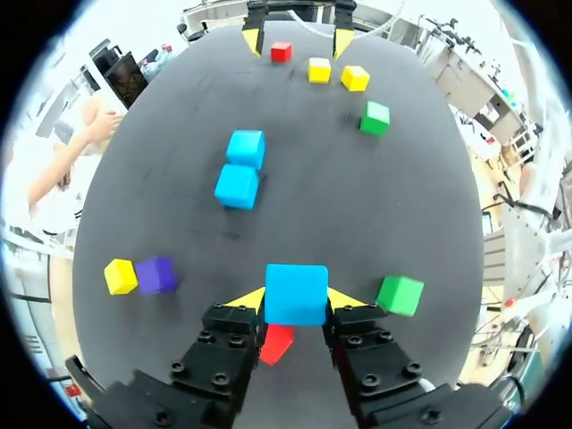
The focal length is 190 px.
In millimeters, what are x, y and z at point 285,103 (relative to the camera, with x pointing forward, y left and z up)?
(221, 13, 157)

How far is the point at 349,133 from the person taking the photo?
21.0cm

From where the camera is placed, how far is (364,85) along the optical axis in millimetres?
226

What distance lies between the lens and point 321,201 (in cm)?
18.4

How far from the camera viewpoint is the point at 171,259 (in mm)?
163

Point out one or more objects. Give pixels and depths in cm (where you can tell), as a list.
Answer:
- purple cube (158, 273): 13.3 cm
- yellow cube (118, 276)

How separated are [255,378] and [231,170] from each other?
205 millimetres

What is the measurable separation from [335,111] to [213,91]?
0.195 metres

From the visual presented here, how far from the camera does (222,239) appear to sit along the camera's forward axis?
0.564 feet

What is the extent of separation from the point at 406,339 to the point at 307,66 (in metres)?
0.426

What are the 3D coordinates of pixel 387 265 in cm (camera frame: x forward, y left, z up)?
(16.9, -9.3, -4.7)

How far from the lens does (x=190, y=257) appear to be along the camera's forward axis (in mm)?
165

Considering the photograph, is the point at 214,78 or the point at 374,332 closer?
the point at 374,332

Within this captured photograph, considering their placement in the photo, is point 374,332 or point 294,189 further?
point 294,189

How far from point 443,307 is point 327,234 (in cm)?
17.7

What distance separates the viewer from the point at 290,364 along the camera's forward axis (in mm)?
141

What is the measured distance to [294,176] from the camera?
7.52 inches

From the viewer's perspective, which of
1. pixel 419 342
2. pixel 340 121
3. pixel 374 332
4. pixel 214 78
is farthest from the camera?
pixel 214 78
